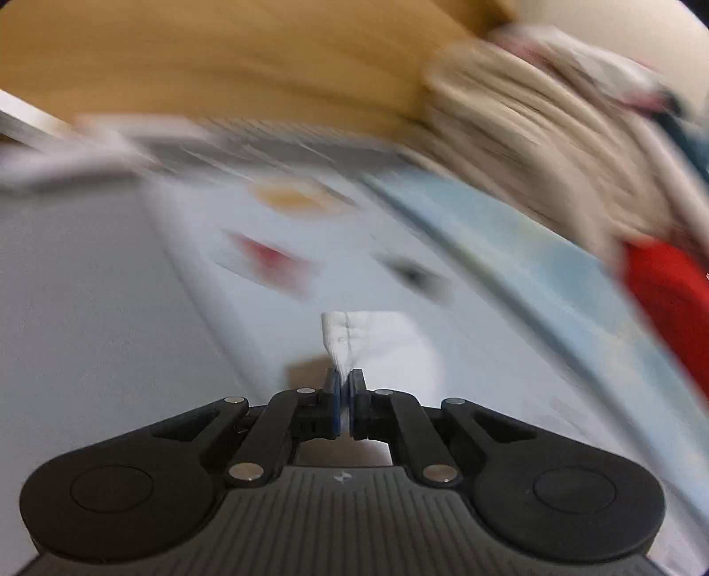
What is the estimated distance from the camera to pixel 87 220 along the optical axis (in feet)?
0.828

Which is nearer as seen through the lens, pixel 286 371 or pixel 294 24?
pixel 286 371

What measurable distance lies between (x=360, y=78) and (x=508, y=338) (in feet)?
1.868

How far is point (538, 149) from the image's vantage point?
527 millimetres

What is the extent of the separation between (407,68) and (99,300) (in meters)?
0.748

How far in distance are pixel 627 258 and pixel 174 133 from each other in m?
0.854

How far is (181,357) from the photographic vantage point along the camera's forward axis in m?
0.202

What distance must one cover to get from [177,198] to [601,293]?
668 mm

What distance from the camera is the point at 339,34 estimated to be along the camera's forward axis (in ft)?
1.549

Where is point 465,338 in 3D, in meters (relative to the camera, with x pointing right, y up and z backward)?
(0.127, -0.045, -0.334)

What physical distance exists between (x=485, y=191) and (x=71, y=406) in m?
0.740

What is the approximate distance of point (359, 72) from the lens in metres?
0.566

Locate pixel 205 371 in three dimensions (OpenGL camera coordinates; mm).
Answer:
(-93, -50, -202)

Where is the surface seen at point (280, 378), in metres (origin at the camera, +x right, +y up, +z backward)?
(-0.046, -0.057, -0.222)

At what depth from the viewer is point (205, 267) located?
272 millimetres

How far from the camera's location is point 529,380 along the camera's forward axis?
1.055 ft

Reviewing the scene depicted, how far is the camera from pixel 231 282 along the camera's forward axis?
0.272 metres

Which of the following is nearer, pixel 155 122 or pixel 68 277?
pixel 68 277

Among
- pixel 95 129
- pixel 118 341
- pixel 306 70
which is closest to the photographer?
pixel 118 341

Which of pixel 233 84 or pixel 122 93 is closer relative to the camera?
pixel 122 93

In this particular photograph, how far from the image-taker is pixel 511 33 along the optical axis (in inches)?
22.13

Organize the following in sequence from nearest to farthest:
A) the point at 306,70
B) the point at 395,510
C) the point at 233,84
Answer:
the point at 395,510 < the point at 233,84 < the point at 306,70

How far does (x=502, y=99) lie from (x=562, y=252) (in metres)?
0.382
